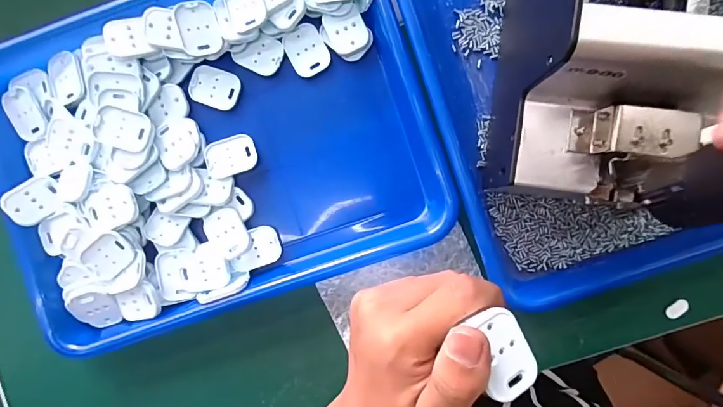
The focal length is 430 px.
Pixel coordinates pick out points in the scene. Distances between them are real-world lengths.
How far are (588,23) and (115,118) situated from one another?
0.31 metres

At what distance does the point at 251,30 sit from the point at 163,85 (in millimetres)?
83

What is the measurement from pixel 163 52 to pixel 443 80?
0.22 meters

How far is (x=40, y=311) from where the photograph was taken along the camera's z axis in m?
0.33

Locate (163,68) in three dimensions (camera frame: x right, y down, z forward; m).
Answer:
(-0.157, -0.107, 0.338)

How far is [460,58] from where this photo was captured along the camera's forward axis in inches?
13.18

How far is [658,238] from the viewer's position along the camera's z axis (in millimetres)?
327

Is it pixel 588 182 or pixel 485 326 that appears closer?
pixel 485 326

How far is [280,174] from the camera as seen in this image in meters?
0.34

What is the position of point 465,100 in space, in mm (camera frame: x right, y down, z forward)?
(82, -81, 336)

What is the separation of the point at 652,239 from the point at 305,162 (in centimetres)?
27.7

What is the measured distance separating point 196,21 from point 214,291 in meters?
0.21

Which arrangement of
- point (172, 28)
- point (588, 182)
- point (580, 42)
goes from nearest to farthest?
1. point (580, 42)
2. point (588, 182)
3. point (172, 28)

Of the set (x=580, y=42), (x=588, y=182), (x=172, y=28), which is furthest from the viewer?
(x=172, y=28)

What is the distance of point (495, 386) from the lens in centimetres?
19.6

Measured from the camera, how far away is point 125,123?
322 mm

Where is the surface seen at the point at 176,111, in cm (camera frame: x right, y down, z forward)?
(-14.8, -7.3, 34.1)

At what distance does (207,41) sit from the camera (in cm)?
32.6

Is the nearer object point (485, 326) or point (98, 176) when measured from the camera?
point (485, 326)

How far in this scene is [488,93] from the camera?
13.13 inches

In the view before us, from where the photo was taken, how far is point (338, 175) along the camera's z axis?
0.35 m

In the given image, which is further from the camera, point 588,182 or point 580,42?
point 588,182

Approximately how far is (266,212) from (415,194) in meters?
0.12
